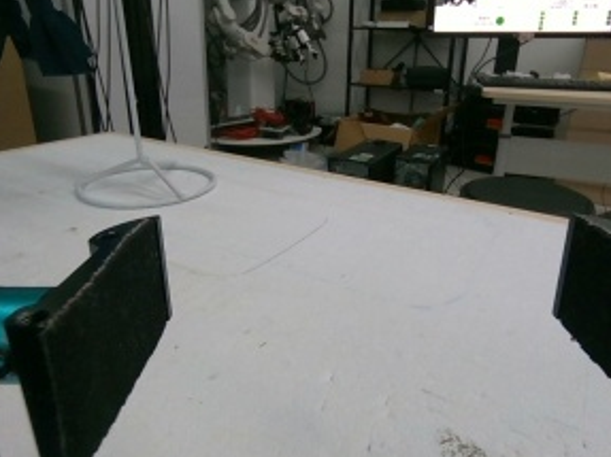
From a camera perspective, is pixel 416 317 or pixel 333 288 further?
pixel 333 288

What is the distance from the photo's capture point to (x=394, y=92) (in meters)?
3.205

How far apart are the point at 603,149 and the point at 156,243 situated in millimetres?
1934

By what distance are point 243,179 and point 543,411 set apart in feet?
1.232

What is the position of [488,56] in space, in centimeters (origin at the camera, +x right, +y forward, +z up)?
(114.3, 284.4, 107.9)

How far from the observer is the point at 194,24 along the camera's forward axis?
8.138ft

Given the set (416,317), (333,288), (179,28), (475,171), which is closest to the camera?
(416,317)

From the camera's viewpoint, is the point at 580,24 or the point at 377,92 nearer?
the point at 580,24

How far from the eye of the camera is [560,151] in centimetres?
170.2

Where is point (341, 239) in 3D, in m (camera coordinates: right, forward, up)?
(0.029, 0.369, -0.008)

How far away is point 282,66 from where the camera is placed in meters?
3.405

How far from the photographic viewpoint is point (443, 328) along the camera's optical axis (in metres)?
0.259

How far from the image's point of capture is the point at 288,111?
328.3cm

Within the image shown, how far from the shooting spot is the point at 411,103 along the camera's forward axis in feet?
10.339

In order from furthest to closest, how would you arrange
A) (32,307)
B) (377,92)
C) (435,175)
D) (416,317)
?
(377,92) → (435,175) → (416,317) → (32,307)

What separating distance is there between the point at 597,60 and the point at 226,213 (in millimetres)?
2298

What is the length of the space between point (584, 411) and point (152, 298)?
202 millimetres

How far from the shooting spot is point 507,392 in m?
0.213

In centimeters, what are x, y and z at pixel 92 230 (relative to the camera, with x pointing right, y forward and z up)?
(-17.3, 37.8, -0.2)

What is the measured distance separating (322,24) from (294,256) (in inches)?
131.10

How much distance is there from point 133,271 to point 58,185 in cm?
46.5

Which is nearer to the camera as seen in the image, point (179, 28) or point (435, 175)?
point (435, 175)

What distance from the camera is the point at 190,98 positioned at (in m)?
2.590
